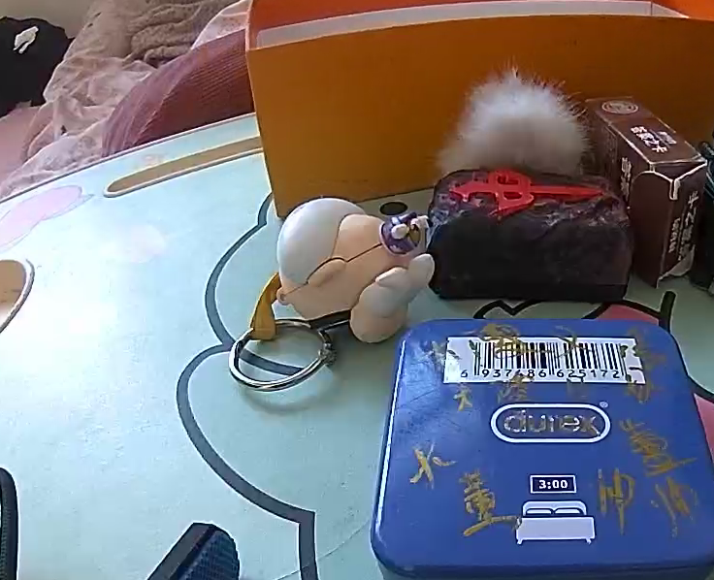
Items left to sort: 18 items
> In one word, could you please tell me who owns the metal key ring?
Unknown
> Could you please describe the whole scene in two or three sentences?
Several small items sit on a pale mint-green surface with dark curved outlines, including a blue tin, a figurine with a metal ring, a dark block-like object with a red emblem, and a small brown box. A large orange box stands behind them, with a white fluffy ball in front of it. Rumpled fabric is visible in the background at the upper left.
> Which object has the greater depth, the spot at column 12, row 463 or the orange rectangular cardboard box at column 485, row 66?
orange rectangular cardboard box at column 485, row 66
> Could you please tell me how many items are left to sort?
There are 18 items left to sort.
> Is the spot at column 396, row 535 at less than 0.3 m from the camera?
Yes
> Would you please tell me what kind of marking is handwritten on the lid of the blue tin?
The lid has gold-coloured handwritten characters scattered across it.
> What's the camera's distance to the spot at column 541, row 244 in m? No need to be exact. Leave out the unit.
0.18
